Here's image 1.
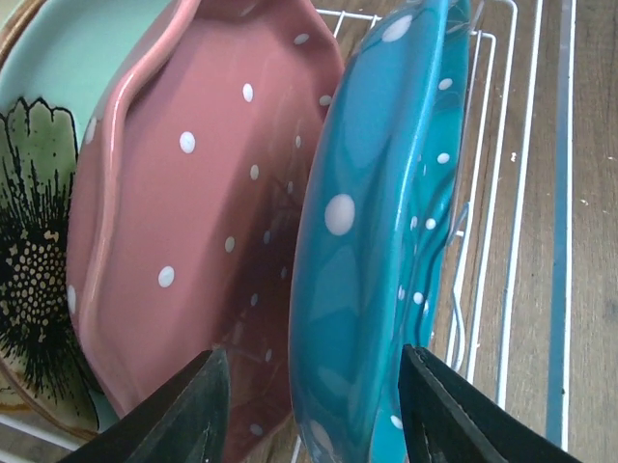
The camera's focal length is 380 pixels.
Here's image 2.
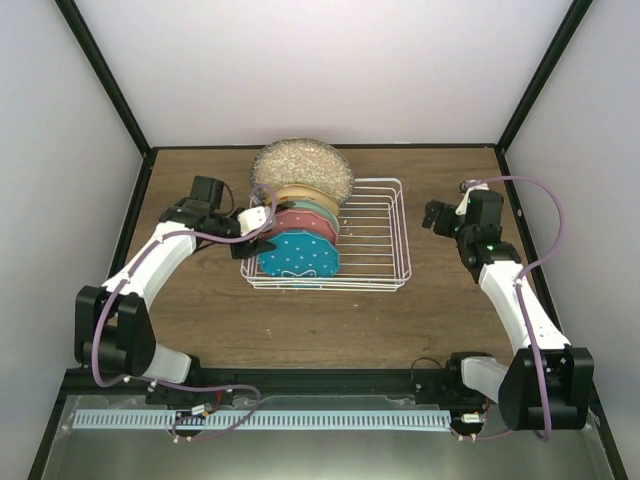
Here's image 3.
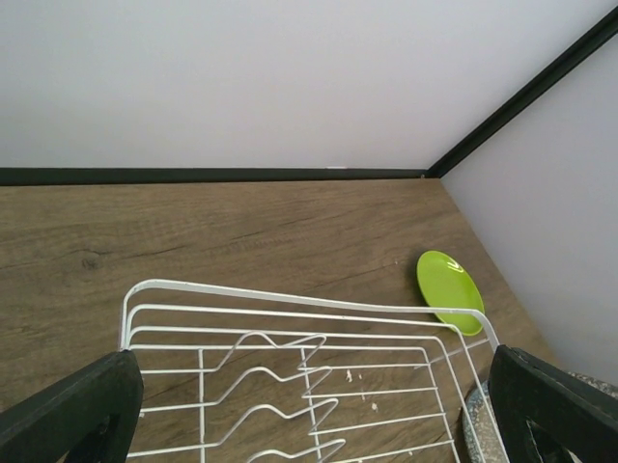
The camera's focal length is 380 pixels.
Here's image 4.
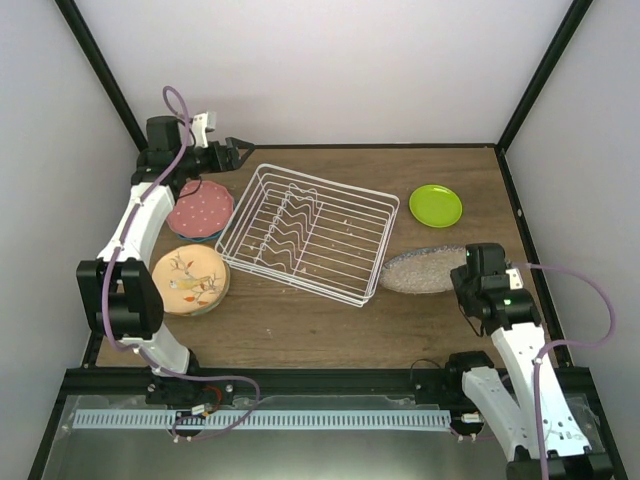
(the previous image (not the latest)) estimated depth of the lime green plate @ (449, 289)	647 millimeters.
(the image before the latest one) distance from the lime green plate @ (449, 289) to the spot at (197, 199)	440 millimeters.
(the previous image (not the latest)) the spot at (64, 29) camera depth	293 millimeters.
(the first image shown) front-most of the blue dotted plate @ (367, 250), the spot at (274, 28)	The blue dotted plate @ (367, 250).
